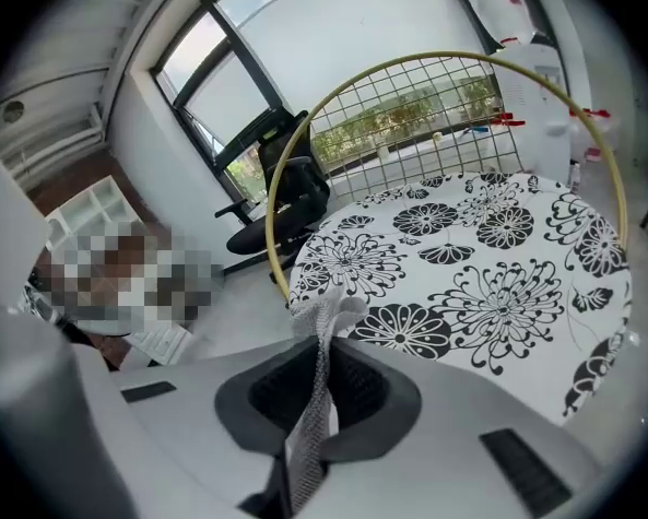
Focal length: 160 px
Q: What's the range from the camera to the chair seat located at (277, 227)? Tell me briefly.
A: From the viewpoint of this photo, the chair seat located at (277, 227) is 63.7 centimeters away.
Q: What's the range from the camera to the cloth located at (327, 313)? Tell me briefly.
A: From the viewpoint of this photo, the cloth located at (327, 313) is 11.1 centimeters away.
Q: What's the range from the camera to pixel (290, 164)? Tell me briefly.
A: From the viewpoint of this photo, pixel (290, 164) is 55.4 centimeters away.
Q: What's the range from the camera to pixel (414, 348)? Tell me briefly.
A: From the viewpoint of this photo, pixel (414, 348) is 12.3 centimeters away.
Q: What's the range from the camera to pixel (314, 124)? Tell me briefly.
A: From the viewpoint of this photo, pixel (314, 124) is 106.8 centimeters away.
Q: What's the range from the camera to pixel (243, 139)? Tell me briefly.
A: From the viewpoint of this photo, pixel (243, 139) is 112.0 centimeters away.
